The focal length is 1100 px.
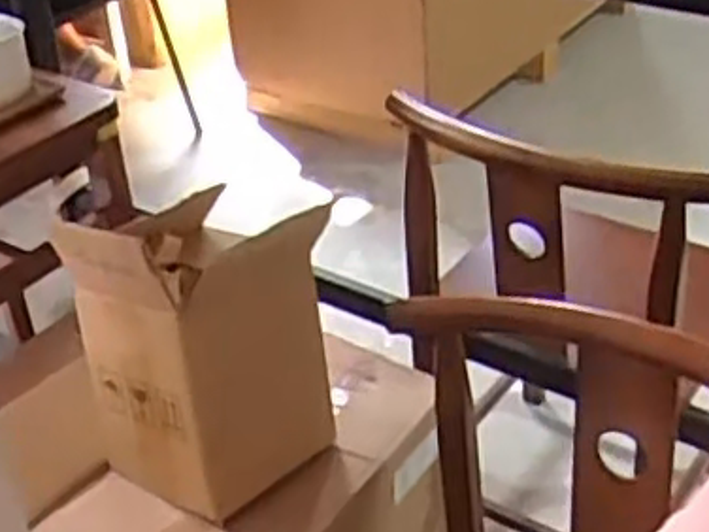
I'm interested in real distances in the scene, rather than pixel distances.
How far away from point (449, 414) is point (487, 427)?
838 millimetres

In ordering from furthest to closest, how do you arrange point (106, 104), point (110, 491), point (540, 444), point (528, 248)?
point (540, 444) → point (106, 104) → point (528, 248) → point (110, 491)

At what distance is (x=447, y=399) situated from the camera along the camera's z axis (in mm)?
1168

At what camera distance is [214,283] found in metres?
1.026

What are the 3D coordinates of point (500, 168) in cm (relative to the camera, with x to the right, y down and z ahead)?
(17.3, -11.5, 130.6)

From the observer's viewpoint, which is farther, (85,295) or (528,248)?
(528,248)

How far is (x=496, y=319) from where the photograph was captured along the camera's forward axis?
1.036 metres

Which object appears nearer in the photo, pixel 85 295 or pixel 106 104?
pixel 85 295

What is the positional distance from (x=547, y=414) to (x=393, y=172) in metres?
1.088

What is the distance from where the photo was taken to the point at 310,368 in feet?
3.936

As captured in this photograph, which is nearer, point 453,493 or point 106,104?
point 453,493

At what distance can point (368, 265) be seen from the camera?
2564mm

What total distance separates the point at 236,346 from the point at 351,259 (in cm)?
148.4

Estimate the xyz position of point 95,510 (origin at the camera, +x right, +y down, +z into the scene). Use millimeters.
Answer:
(-269, 253, 1140)

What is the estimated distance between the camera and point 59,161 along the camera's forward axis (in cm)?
149.5

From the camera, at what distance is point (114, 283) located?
1.090 m

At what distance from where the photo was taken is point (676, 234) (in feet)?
4.101

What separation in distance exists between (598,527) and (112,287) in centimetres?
52.9

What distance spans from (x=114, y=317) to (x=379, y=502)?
1.239 feet

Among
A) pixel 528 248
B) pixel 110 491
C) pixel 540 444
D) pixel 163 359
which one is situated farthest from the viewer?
pixel 540 444

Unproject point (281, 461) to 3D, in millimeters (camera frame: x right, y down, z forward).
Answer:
(-77, 208, 1174)

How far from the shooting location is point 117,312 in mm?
1106

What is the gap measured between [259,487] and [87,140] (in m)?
0.625
